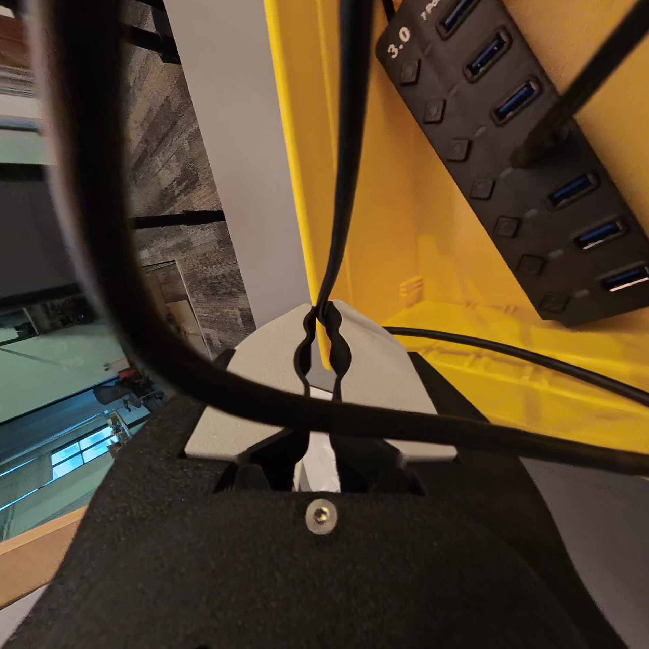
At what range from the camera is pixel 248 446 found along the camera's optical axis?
0.212ft

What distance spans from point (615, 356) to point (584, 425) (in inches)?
1.96

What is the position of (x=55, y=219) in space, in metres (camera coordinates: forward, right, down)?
(0.500, -0.486, -0.192)

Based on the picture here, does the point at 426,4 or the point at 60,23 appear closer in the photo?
the point at 60,23

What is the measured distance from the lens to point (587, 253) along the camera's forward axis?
4.82 inches

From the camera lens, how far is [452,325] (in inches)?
6.64

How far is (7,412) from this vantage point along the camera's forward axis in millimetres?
4818

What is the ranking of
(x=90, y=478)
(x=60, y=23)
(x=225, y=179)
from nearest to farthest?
(x=60, y=23)
(x=225, y=179)
(x=90, y=478)

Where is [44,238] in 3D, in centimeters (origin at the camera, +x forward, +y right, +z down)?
(50.2, -50.7, -15.7)

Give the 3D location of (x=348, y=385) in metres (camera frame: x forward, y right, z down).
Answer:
(0.081, 0.007, 0.018)

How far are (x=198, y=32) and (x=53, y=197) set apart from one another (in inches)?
16.14

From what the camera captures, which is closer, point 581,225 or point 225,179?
point 581,225

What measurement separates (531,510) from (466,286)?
0.520ft

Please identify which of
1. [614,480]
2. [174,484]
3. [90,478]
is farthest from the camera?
[90,478]

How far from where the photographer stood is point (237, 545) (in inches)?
1.80

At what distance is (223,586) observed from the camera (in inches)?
1.64

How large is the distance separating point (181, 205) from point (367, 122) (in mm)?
2217

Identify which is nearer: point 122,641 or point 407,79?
point 122,641

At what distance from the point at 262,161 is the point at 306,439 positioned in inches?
11.54

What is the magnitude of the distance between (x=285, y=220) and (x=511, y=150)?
20.9 centimetres

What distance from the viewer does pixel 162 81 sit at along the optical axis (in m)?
1.570

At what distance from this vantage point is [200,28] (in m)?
0.276

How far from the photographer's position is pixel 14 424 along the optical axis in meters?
4.913
